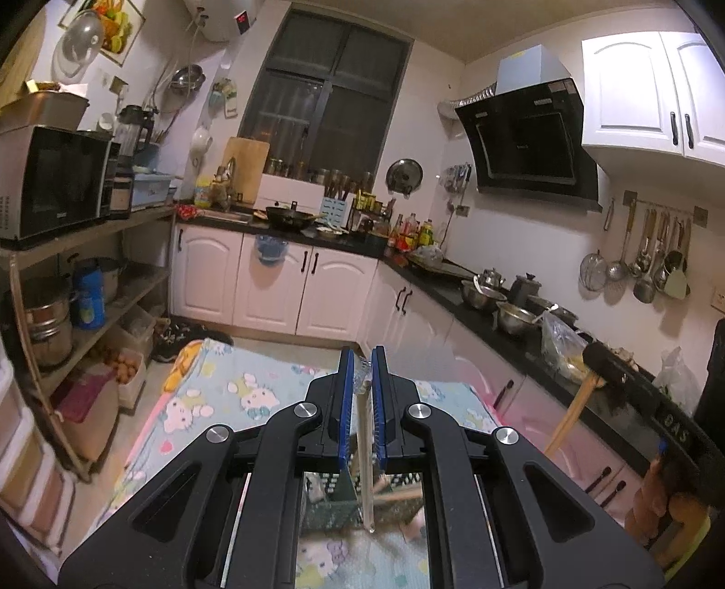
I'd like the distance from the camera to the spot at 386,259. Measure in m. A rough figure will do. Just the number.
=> 1.6
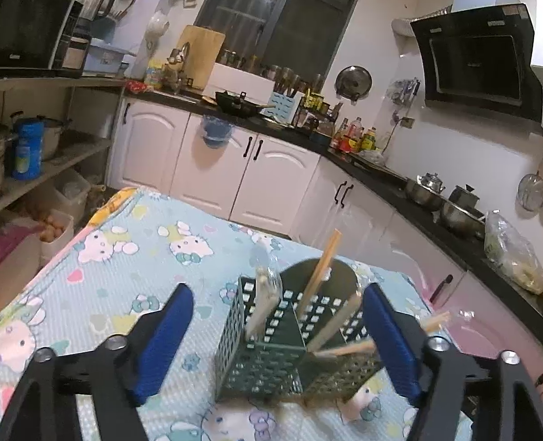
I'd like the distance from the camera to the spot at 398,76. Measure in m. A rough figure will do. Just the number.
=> 1.9
